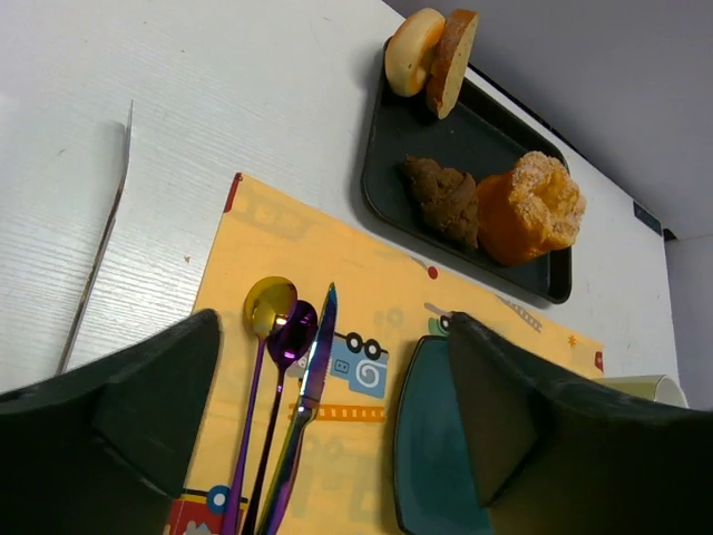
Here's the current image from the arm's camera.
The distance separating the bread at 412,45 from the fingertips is 36.9 centimeters.
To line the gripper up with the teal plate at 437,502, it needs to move 2.5 centimeters right.
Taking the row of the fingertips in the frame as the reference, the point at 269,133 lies above it.
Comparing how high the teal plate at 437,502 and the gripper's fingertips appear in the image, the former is lower.
